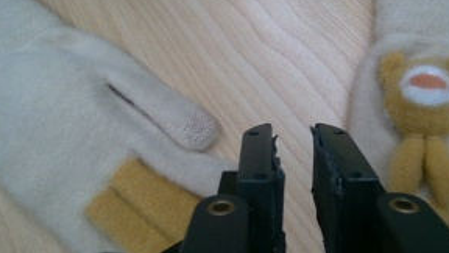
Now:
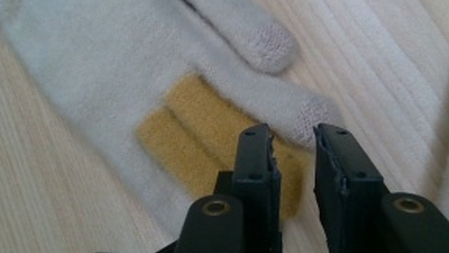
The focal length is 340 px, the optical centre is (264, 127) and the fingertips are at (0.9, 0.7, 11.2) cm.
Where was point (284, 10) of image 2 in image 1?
[207, 98]
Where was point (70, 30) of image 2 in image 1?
[27, 130]
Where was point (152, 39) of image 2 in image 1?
[97, 133]
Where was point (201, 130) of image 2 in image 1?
[142, 203]
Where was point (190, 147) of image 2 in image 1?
[133, 218]
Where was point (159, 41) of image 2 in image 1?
[103, 133]
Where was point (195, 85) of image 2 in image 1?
[135, 166]
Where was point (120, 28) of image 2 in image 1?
[70, 126]
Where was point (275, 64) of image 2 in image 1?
[200, 143]
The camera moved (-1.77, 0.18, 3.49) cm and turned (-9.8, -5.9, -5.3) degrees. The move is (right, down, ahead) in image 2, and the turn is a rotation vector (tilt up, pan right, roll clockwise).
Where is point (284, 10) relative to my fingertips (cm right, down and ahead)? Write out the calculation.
Same point in image 1: (207, 98)
Lens distortion: small
Corrected for the turn = (207, 98) rotated by (9.8, 5.9, 5.3) degrees = (247, 35)
Shift in x = 247 - 284 = -37 px
Pixels from centre = 247 - 264 = -17 px
Depth = (focal length · move right - pixels from centre · move ahead) / shift = (340 · (-1.77) - (-17) · 3.49) / (-37) = (-601.8 - (-59.33)) / (-37) = -542.47 / (-37) = 14.7 cm
Right of the camera = (x - centre x) · depth / focal length = (284 - 264) · 14.7 / 340 = 0.9 cm
Down from the camera = (y - centre y) · depth / focal length = (10 - 127) · 14.7 / 340 = -5.1 cm
Offset = (right, down, depth) - fingertips = (0.9, -5.1, 14.7) - (0.9, 0.7, 11.2) = (0.0, -5.8, 3.5) cm
Would the fingertips close on that exact spot? no
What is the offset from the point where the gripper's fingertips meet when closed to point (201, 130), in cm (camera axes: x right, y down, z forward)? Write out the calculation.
Same point in image 1: (142, 203)
Lens distortion: small
Corrected for the turn = (142, 203) rotated by (9.8, 5.9, 5.3) degrees = (179, 133)
Shift in x = 179 - 201 = -22 px
Pixels from centre = 179 - 264 = -85 px
Depth = (focal length · move right - pixels from centre · move ahead) / shift = (340 · (-1.77) - (-85) · 3.49) / (-22) = (-601.8 - (-296.65)) / (-22) = -305.15 / (-22) = 13.9 cm
Right of the camera = (x - centre x) · depth / focal length = (201 - 264) · 13.9 / 340 = -2.6 cm
Down from the camera = (y - centre y) · depth / focal length = (130 - 127) · 13.9 / 340 = 0.1 cm
Offset = (right, down, depth) - fingertips = (-2.6, 0.1, 13.9) - (0.9, 0.7, 11.2) = (-3.5, -0.6, 2.7) cm
Would the fingertips close on that exact spot? no
